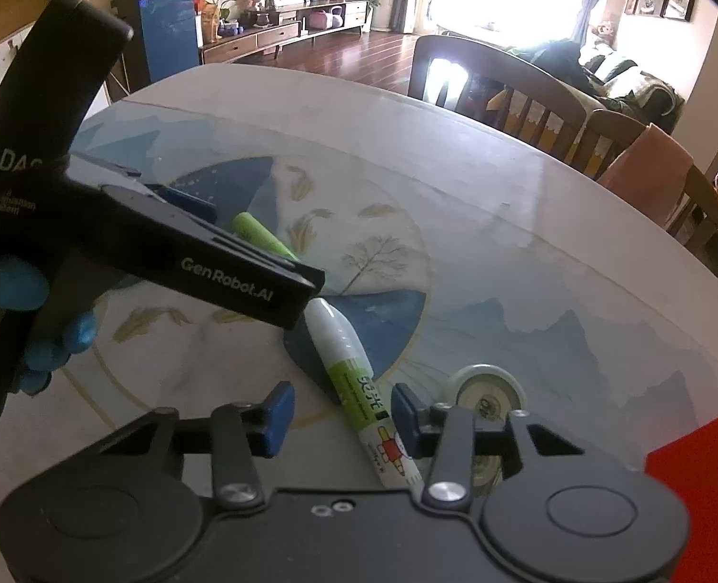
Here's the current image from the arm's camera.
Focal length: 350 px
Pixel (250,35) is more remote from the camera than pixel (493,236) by 185 centimetres.
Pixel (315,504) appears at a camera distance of 5 centimetres.
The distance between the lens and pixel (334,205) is 27 centimetres.
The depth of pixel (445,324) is 21 centimetres.
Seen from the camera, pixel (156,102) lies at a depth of 39 centimetres.
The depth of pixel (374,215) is 27 centimetres.
